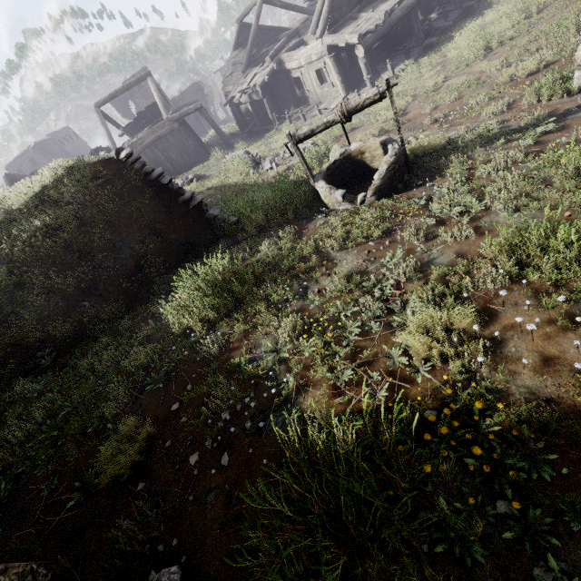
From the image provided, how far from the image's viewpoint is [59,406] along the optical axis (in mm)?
4422

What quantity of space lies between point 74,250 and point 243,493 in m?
6.06

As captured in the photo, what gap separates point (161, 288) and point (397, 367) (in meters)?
5.42

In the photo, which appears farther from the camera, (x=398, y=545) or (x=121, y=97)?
(x=121, y=97)

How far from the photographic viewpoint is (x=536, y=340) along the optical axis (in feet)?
8.50

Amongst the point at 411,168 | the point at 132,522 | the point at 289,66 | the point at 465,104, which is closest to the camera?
the point at 132,522

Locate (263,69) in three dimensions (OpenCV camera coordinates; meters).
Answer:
(-1.85, -15.24, 20.03)

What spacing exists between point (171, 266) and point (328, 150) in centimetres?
673

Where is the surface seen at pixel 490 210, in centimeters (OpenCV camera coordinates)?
(308, -124, 447)

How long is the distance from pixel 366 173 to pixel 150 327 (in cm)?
626

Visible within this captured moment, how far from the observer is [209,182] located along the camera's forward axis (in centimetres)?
1394

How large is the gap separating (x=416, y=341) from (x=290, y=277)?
2596 millimetres

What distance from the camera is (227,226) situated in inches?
282

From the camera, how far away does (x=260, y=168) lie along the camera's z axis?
1262 centimetres

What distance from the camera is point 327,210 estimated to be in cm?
672

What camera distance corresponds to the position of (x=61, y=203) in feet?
20.4

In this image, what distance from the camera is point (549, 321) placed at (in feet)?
8.75

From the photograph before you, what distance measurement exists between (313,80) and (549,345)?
21.2 m

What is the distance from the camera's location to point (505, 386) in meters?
2.45

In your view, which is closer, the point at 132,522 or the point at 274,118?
the point at 132,522

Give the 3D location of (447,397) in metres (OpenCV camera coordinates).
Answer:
(1.42, 0.97, 2.64)

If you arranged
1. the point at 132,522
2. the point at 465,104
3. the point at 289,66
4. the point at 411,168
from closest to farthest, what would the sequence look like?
the point at 132,522 → the point at 411,168 → the point at 465,104 → the point at 289,66

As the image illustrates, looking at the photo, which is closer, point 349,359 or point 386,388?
point 386,388
